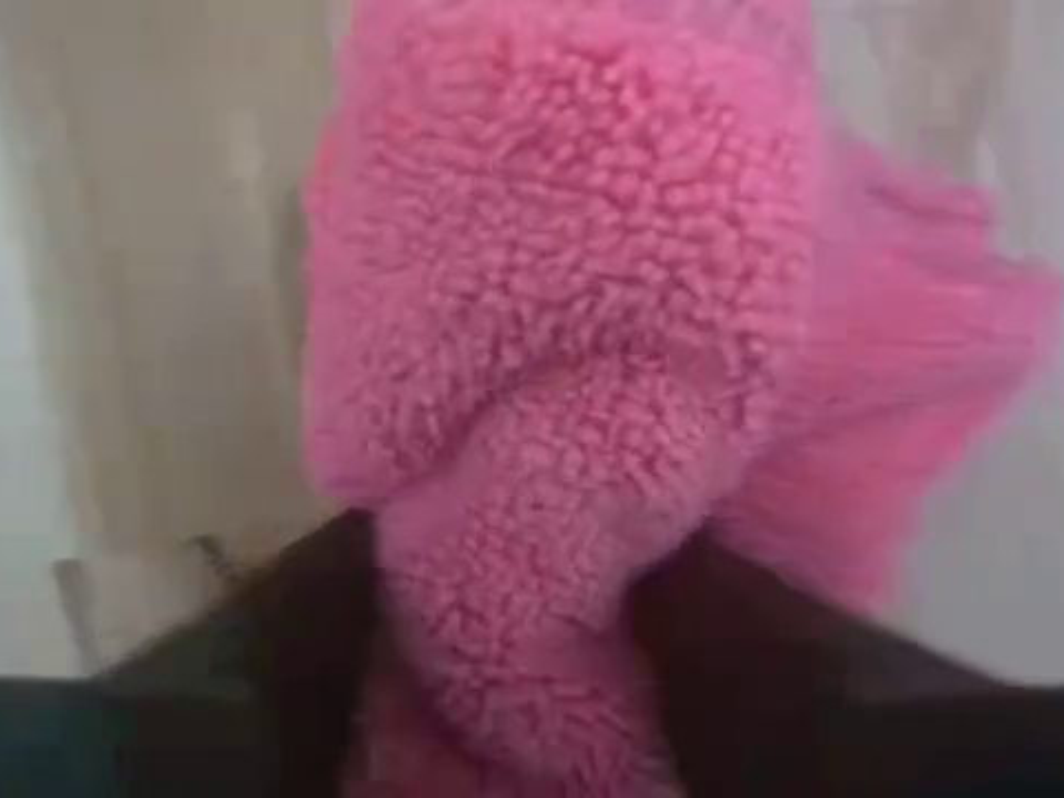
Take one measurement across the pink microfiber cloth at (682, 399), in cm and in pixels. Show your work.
Real span ~ 9.1 cm
Endpoints: (304, 399), (1007, 399)
Apparent span = 1007 - 304 = 703 px
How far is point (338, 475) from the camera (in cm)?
8.2
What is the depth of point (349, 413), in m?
0.080
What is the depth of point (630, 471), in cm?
7.3
